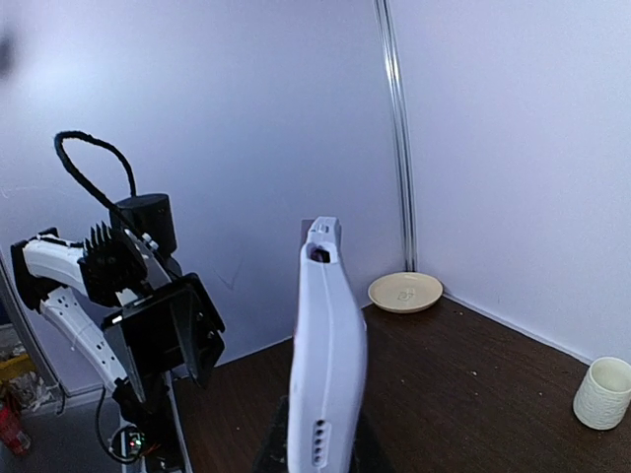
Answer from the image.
Find the difference in distance from the camera, pixel column 314, row 123 versus the phone case at column 327, row 346. [inches] Roughly is fine.
28 inches.
How much distance separates the camera from pixel column 87, row 343? [inches] Roughly is fine.
17 inches.
Estimate how far from the lens pixel column 410, row 379 is. [inches] Roughly is fine.
23 inches.
What distance is pixel column 175, row 444 from the camera at? [inches] Roughly is fine.
18 inches.
Assess if pixel column 514, row 260 is at a larger distance from the camera than pixel column 50, row 305. (Y/N)
Y.
Work out how far pixel column 50, row 305 is from the phone case at column 327, row 346. [inches] Roughly is fine.
23 inches.
